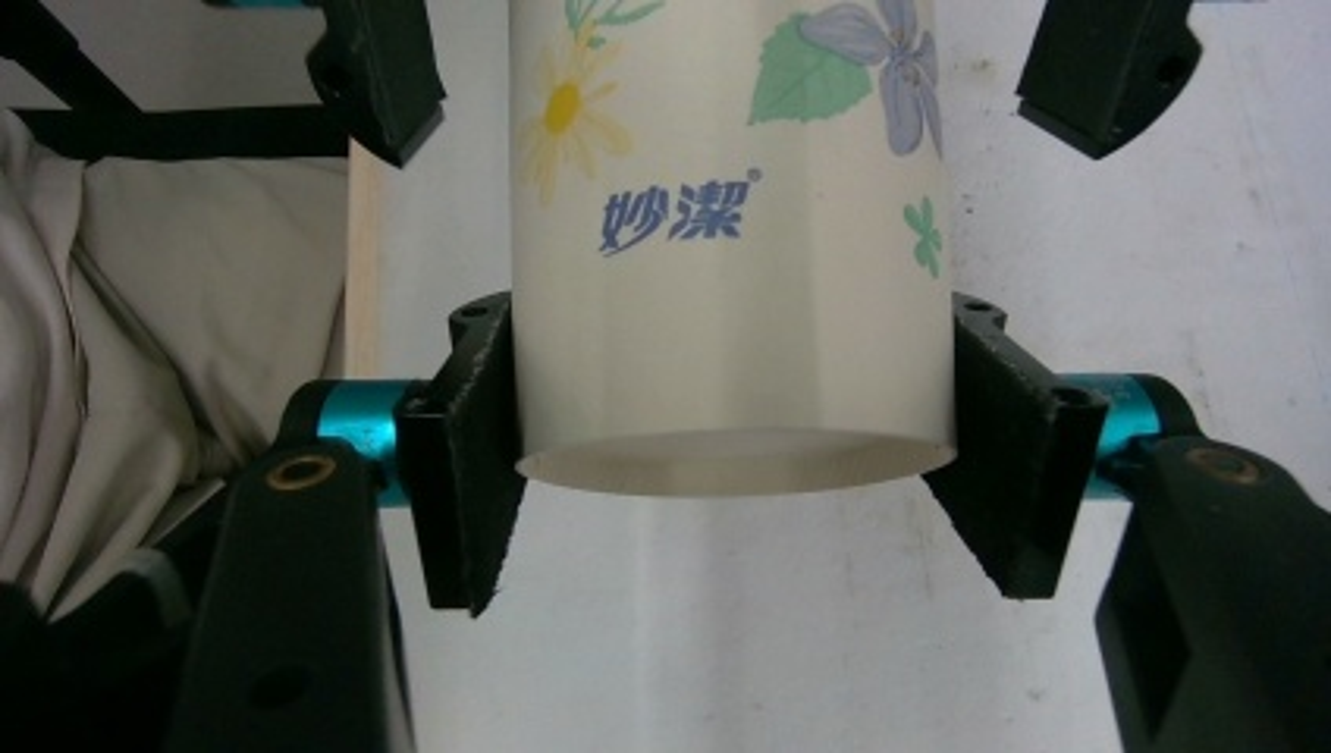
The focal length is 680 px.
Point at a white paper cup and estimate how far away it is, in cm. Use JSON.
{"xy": [732, 290], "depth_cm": 6.7}
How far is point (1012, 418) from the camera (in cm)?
7.9
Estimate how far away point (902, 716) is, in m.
0.195
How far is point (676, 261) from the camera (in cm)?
6.8
